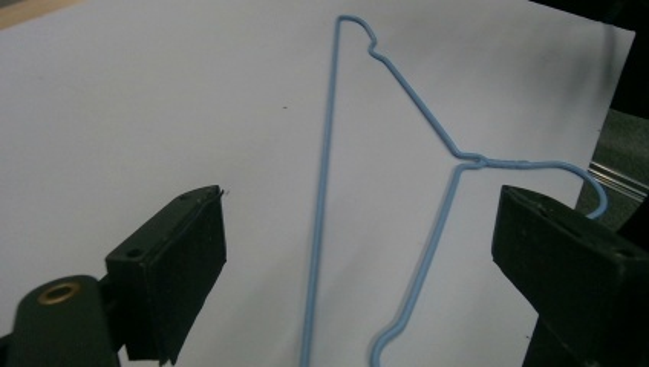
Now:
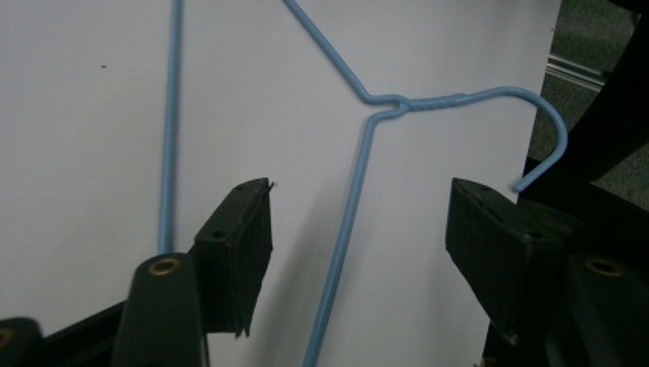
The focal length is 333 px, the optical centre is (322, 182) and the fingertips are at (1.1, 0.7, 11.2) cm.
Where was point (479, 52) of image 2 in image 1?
[541, 136]
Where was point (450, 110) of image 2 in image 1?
[517, 171]
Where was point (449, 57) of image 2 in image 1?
[518, 136]
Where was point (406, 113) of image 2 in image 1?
[484, 167]
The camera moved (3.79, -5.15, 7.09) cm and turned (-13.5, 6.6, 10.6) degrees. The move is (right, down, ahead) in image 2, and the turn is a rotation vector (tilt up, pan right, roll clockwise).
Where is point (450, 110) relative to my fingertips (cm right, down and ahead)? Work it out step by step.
Same point in image 1: (517, 171)
Lens distortion: small
Without the rotation = (517, 171) rotated by (13.5, -6.6, -10.6) degrees = (464, 61)
Shift in y = 61 - 110 = -49 px
Pixels from centre = 61 - 182 = -121 px
Depth = (focal length * move down - pixels from centre * move ahead) / shift = (333 * (-5.15) - (-121) * 7.09) / (-49) = (-1714.95 - (-857.89)) / (-49) = -857.06 / (-49) = 17.5 cm
Right of the camera = (x - centre x) * depth / focal length = (450 - 322) * 17.5 / 333 = 6.7 cm
Down from the camera = (y - centre y) * depth / focal length = (110 - 182) * 17.5 / 333 = -3.8 cm
Offset = (right, down, depth) - fingertips = (6.7, -3.8, 17.5) - (1.1, 0.7, 11.2) = (5.6, -4.5, 6.3) cm
Between the fingers? no
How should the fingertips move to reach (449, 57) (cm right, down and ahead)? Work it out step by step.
Same point in image 1: (518, 136)
Lens distortion: small
Without the rotation = (518, 136) rotated by (13.5, -6.6, -10.6) degrees = (463, 24)
Shift in y = 24 - 57 = -33 px
Pixels from centre = 24 - 182 = -158 px
Depth = (focal length * move down - pixels from centre * move ahead) / shift = (333 * (-5.15) - (-158) * 7.09) / (-33) = (-1714.95 - (-1120.22)) / (-33) = -594.73 / (-33) = 18.0 cm
Right of the camera = (x - centre x) * depth / focal length = (449 - 322) * 18.0 / 333 = 6.9 cm
Down from the camera = (y - centre y) * depth / focal length = (57 - 182) * 18.0 / 333 = -6.8 cm
Offset = (right, down, depth) - fingertips = (6.9, -6.8, 18.0) - (1.1, 0.7, 11.2) = (5.8, -7.5, 6.8) cm
Between the fingers? no
